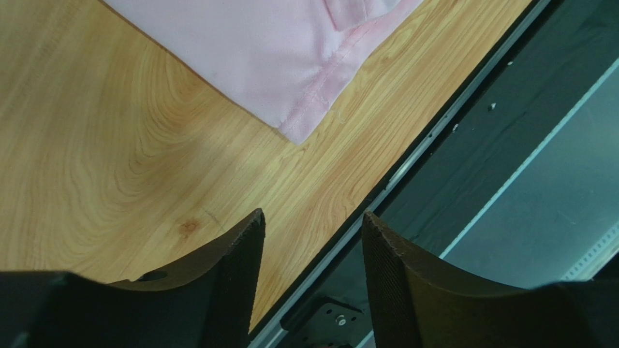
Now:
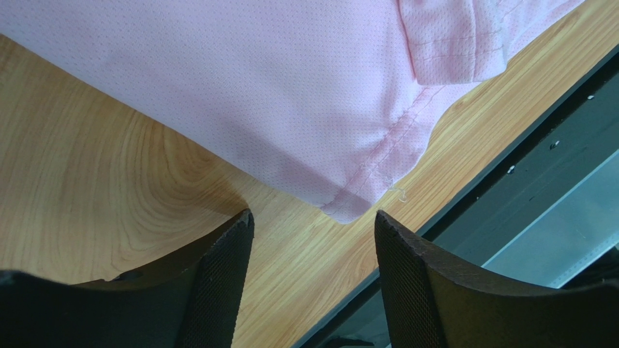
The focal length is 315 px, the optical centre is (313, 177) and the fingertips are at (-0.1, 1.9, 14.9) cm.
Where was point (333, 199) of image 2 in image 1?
[286, 118]
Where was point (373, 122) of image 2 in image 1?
[310, 60]
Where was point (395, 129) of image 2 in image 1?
[326, 65]
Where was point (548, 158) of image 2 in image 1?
[490, 119]
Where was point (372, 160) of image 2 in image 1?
[312, 88]
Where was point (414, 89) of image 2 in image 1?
[337, 36]
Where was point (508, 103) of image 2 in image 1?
[430, 61]
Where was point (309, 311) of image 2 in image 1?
[291, 256]
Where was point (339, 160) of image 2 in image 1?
[288, 88]
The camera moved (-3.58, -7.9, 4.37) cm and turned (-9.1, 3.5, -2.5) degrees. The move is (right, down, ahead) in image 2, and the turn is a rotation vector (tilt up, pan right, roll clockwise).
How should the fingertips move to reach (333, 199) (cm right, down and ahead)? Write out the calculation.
Match in image 1: (286, 118)
Lens distortion: small
Corrected for the turn = (286, 118) rotated by (9.1, -3.5, 2.5) degrees = (269, 62)
Shift in y = 62 - 199 = -137 px
Pixels from centre = 62 - 177 = -115 px
Depth = (focal length * move down - pixels from centre * move ahead) / shift = (315 * (-7.9) - (-115) * 4.37) / (-137) = (-2488.5 - (-502.55)) / (-137) = -1985.95 / (-137) = 14.5 cm
Right of the camera = (x - centre x) * depth / focal length = (333 - 313) * 14.5 / 315 = 0.9 cm
Down from the camera = (y - centre y) * depth / focal length = (199 - 177) * 14.5 / 315 = 1.0 cm
From the fingertips = (right, down, depth) - fingertips = (0.9, 1.0, 14.5) - (-0.1, 1.9, 14.9) = (1.0, -0.9, -0.4) cm
Would the fingertips close on that exact spot? yes
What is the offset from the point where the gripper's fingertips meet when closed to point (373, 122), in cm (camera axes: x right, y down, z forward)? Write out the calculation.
Match in image 1: (310, 60)
Lens distortion: small
Corrected for the turn = (310, 60) rotated by (9.1, -3.5, 2.5) degrees = (296, -2)
Shift in y = -2 - 122 = -124 px
Pixels from centre = -2 - 177 = -179 px
Depth = (focal length * move down - pixels from centre * move ahead) / shift = (315 * (-7.9) - (-179) * 4.37) / (-124) = (-2488.5 - (-782.23)) / (-124) = -1706.27 / (-124) = 13.8 cm
Right of the camera = (x - centre x) * depth / focal length = (373 - 313) * 13.8 / 315 = 2.6 cm
Down from the camera = (y - centre y) * depth / focal length = (122 - 177) * 13.8 / 315 = -2.4 cm
From the fingertips = (right, down, depth) - fingertips = (2.6, -2.4, 13.8) - (-0.1, 1.9, 14.9) = (2.7, -4.3, -1.1) cm
Would the fingertips close on that exact spot? no
